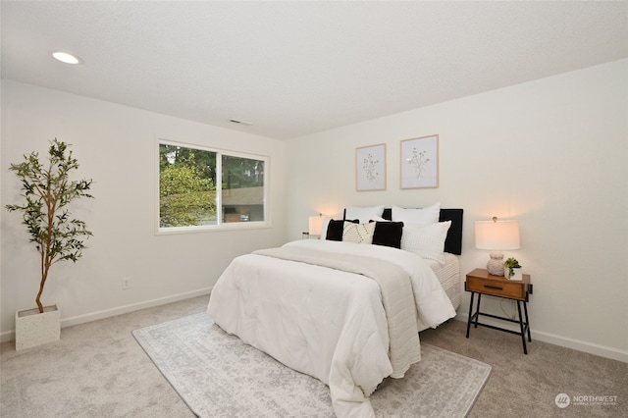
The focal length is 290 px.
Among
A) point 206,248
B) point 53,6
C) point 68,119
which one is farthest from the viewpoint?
point 206,248

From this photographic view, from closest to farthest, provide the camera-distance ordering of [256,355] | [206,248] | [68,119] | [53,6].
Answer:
[53,6], [256,355], [68,119], [206,248]

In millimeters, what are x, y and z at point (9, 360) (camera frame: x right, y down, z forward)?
(-2429, 1209, 2303)

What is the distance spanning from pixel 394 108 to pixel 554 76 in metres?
1.48

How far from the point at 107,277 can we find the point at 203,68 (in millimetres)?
2525

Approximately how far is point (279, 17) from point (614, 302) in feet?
11.0

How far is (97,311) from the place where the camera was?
317 cm

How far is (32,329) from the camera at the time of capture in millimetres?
2537

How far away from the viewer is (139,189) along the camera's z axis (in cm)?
350

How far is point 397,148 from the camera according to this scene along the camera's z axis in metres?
3.69

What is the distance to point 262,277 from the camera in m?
2.46

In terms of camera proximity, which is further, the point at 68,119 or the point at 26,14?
the point at 68,119

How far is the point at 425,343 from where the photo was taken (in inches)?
102

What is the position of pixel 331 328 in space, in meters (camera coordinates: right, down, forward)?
(0.11, 0.78, 1.89)

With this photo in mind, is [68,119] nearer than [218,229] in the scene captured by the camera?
Yes

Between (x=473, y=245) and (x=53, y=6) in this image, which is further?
(x=473, y=245)

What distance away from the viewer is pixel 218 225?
14.4 ft

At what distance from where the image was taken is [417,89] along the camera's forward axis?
2.92 m

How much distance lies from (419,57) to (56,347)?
3919 mm

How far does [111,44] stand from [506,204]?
366 centimetres

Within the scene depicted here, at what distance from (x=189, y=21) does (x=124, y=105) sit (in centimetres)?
206

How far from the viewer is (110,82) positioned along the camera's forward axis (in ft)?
8.96

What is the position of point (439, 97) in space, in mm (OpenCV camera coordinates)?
(1358, -1209, 3135)
